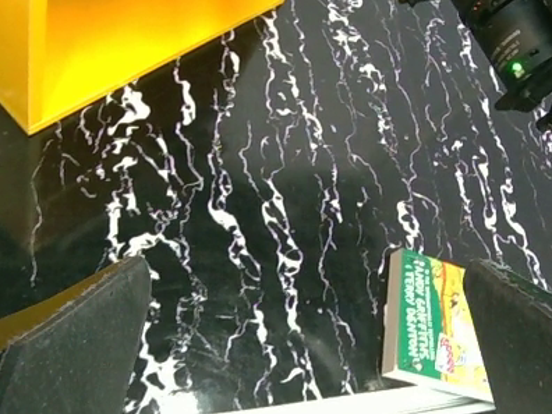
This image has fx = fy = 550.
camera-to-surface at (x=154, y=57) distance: 55.2 centimetres
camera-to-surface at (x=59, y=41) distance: 51.8 centimetres
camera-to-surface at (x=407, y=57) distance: 72.0 centimetres
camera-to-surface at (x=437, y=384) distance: 51.9 centimetres
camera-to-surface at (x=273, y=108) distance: 60.0 centimetres
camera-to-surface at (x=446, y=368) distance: 52.3 centimetres
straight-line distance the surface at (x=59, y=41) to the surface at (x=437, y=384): 48.4 centimetres
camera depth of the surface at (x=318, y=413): 48.9 centimetres
